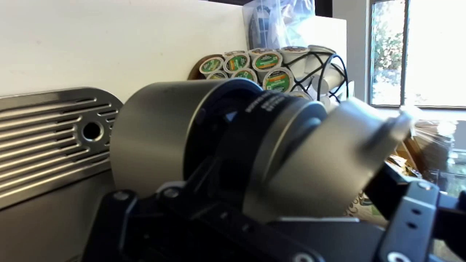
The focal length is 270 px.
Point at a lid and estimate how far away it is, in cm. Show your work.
Position in the image: (279, 79)
Endpoints: (264, 77), (293, 81)
Size in pixels = √((293 − 264)² + (81 − 77)²) = 29 px
Physical size ≈ 4.4 cm
Distance = focal length × physical size / size in pixels = 270 × 4.4 / 29 = 41.0 cm
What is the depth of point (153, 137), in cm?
18.2
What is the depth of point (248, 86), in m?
0.210
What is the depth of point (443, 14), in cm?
268.1
